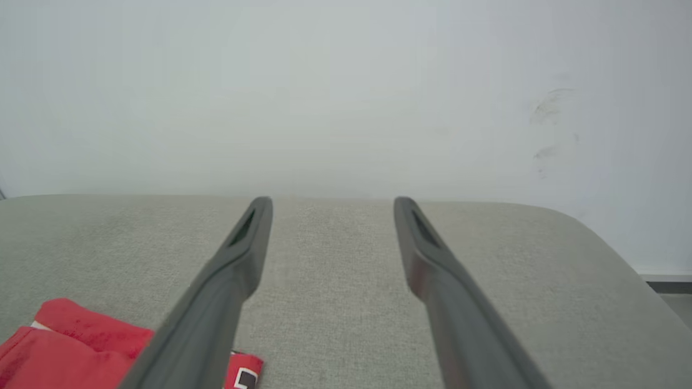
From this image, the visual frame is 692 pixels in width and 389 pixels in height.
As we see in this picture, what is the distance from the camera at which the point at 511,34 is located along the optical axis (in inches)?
20.56

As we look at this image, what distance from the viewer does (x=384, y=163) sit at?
65.5 cm

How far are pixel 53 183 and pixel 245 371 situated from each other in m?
0.91

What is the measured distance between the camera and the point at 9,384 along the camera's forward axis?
196 mm

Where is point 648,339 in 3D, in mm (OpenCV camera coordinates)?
(277, 133, 279)

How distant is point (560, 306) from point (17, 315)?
560 millimetres

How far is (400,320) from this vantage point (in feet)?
0.95

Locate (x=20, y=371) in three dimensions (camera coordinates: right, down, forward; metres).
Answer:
(-0.247, 0.135, 0.204)

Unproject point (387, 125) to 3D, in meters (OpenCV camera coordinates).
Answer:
(0.082, -0.140, 0.614)

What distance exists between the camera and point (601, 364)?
25.9 cm

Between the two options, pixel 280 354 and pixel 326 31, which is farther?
pixel 326 31

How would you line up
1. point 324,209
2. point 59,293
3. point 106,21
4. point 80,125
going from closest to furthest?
point 59,293 → point 324,209 → point 106,21 → point 80,125

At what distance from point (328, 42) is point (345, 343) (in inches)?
19.58

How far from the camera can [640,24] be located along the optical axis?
0.50 metres

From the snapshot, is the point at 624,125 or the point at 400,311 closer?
the point at 400,311

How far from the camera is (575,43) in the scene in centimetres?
52.1

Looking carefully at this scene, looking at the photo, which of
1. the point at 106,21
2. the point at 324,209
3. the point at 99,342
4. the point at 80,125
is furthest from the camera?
the point at 80,125

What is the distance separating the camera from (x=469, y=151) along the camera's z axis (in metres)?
0.63

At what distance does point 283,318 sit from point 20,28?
0.84 m

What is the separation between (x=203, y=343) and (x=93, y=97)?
0.82 m

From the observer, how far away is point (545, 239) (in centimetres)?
41.1

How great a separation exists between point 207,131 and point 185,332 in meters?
0.67

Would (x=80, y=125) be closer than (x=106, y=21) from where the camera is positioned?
No
